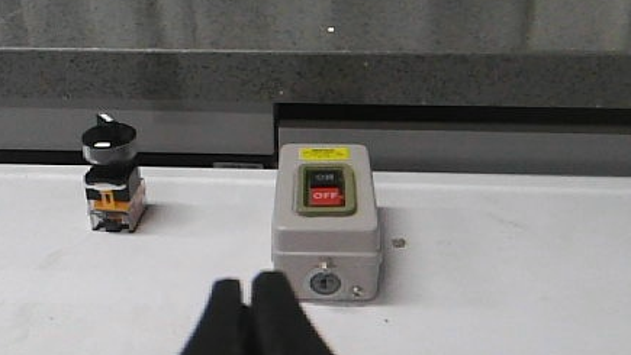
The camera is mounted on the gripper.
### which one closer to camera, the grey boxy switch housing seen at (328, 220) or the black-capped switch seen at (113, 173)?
The grey boxy switch housing is nearer.

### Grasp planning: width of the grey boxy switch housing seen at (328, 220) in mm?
roughly 58 mm

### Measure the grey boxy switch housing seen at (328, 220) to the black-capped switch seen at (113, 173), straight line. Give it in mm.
About 144 mm apart.

